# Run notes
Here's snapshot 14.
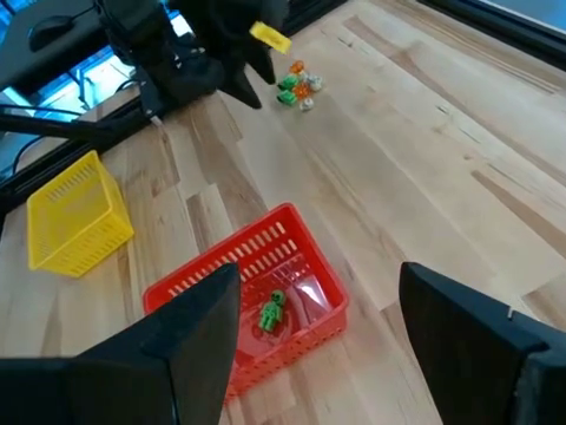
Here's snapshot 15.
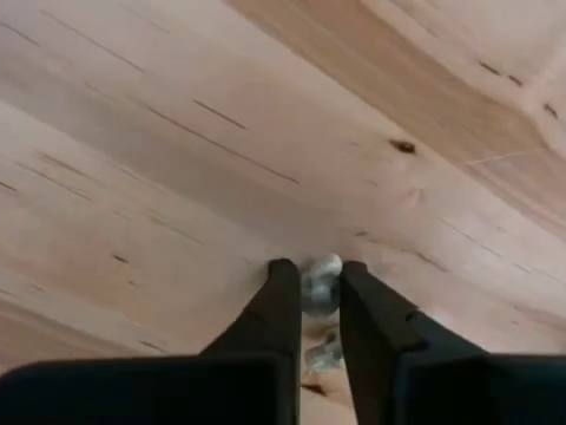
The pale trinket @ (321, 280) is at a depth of 10.2 centimetres.
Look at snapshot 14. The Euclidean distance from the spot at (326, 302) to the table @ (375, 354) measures 5.8 centimetres.
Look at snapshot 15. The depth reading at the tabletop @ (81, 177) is 8.6 centimetres.
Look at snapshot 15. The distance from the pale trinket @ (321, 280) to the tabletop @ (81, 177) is 6.3 centimetres.
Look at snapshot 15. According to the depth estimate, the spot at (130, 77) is 7.6 centimetres from the camera.
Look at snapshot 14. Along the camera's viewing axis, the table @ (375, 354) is 27.9 centimetres out.
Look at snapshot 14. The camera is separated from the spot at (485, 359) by 6.7 centimetres.
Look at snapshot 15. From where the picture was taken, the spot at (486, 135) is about 8.4 centimetres away.
